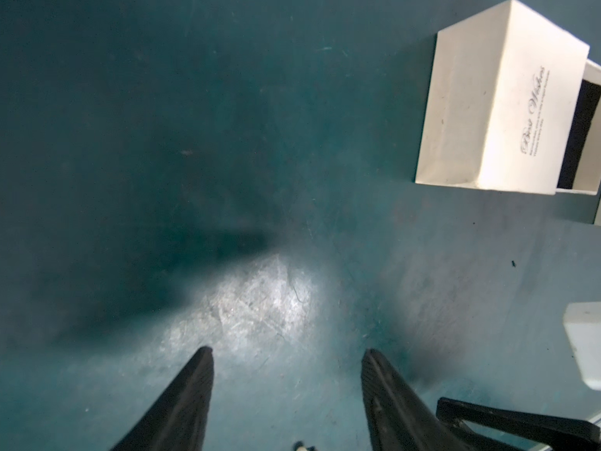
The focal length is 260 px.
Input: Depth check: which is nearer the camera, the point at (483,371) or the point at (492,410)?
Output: Of the point at (492,410) and the point at (483,371), the one nearer the lens is the point at (492,410).
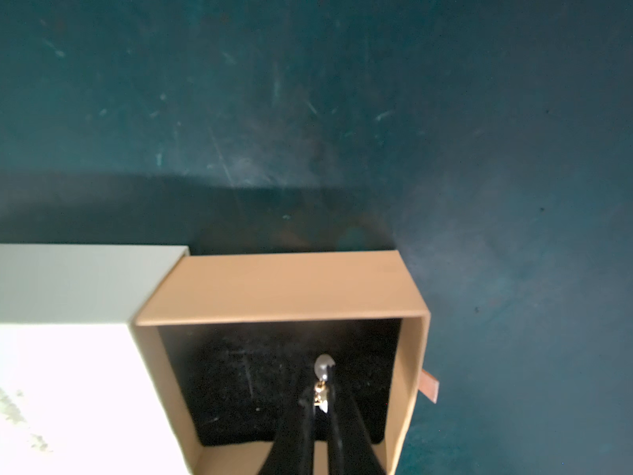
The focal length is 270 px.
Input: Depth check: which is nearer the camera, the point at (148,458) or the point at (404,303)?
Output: Of the point at (404,303) and the point at (148,458), the one nearer the lens is the point at (404,303).
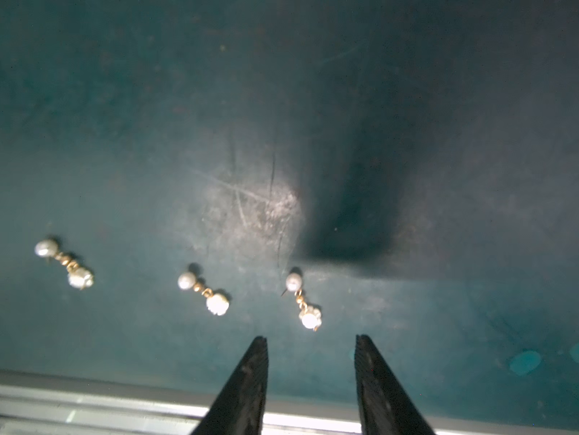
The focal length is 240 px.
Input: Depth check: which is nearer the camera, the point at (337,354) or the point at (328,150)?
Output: Of the point at (328,150) and the point at (337,354), the one nearer the lens is the point at (328,150).
